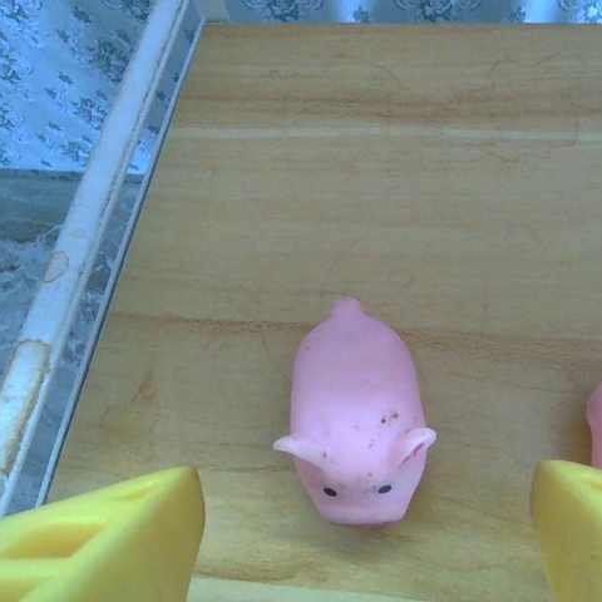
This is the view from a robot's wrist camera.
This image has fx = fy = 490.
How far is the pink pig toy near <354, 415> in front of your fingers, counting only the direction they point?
0.013 m ahead.

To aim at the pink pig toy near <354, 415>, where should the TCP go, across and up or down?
It needs 0.003 m to the left and 0.007 m up.

